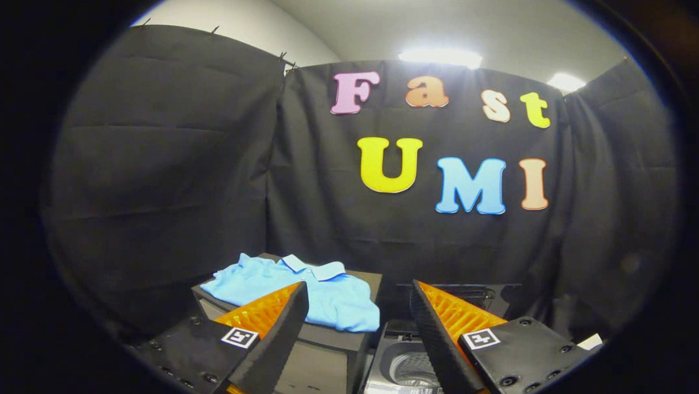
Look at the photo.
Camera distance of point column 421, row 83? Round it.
0.97 metres
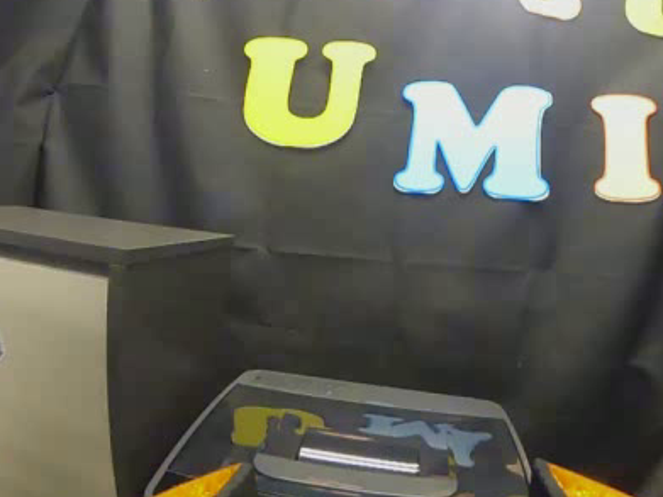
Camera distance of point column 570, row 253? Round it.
1.13 metres
